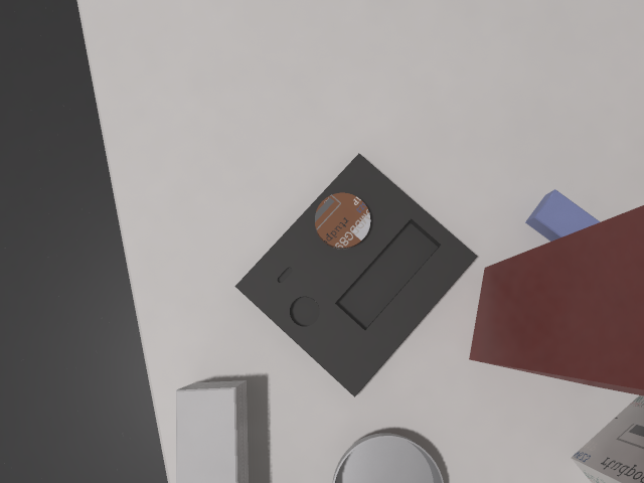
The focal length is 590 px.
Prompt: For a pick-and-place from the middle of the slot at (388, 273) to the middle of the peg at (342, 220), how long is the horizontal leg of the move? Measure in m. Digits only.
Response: 0.047

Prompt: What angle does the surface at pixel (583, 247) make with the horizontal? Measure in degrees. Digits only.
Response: 90

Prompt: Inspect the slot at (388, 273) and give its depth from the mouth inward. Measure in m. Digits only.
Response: 0.011

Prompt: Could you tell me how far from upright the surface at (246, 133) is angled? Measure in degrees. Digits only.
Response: 90

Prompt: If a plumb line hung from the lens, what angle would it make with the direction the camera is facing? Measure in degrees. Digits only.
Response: 9

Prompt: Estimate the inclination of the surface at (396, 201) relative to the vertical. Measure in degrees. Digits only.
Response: 90

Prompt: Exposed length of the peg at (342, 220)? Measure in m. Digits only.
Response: 0.008

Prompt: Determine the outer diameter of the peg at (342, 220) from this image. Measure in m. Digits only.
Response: 0.037

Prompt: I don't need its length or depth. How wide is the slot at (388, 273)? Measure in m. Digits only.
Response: 0.027

